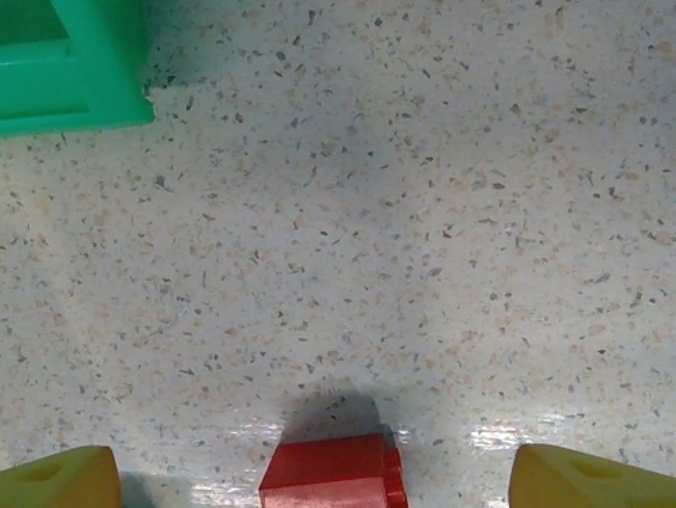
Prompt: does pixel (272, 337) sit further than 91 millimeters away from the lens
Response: yes

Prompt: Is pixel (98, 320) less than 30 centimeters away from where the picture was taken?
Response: yes

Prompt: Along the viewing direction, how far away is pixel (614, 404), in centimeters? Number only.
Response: 18.4

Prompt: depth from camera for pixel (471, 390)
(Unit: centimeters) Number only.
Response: 18.7

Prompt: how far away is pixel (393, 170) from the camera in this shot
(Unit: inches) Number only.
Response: 7.2

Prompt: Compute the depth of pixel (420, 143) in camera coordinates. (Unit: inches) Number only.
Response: 7.1

